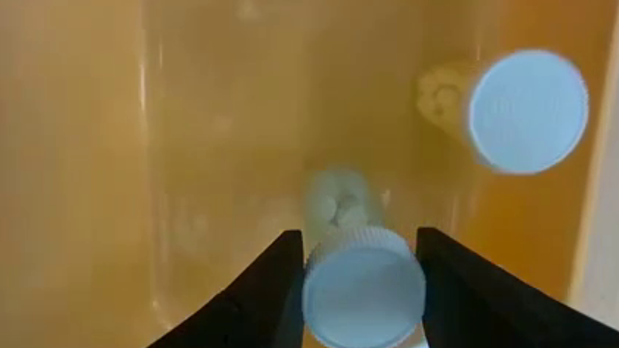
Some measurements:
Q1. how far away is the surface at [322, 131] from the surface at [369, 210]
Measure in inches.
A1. 1.3

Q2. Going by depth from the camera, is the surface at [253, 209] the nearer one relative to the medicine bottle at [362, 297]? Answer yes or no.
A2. No

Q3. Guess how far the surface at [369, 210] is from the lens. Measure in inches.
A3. 6.6

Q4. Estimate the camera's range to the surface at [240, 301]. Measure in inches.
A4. 2.9

